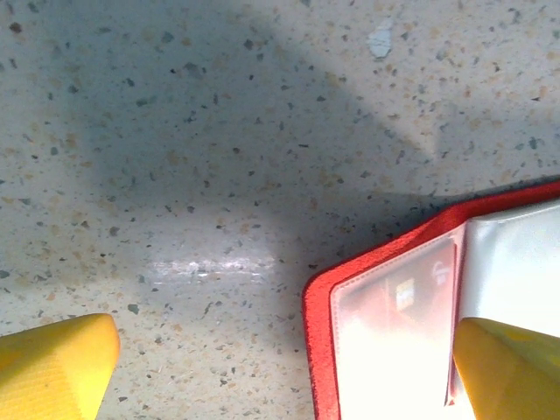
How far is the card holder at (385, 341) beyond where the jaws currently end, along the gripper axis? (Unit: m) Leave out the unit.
0.03
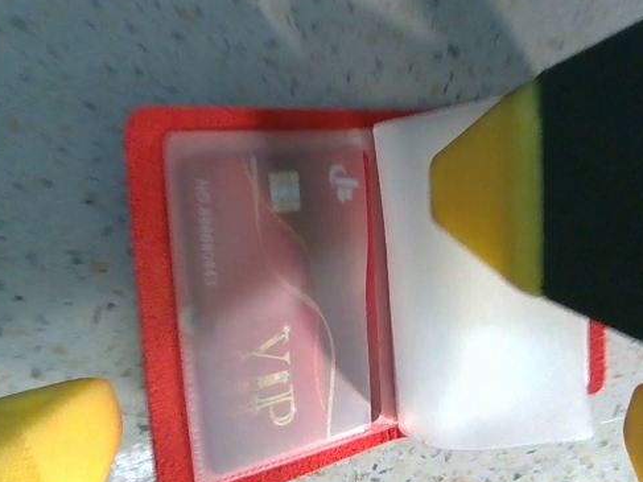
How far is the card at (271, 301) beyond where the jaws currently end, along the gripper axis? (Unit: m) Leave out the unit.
0.05
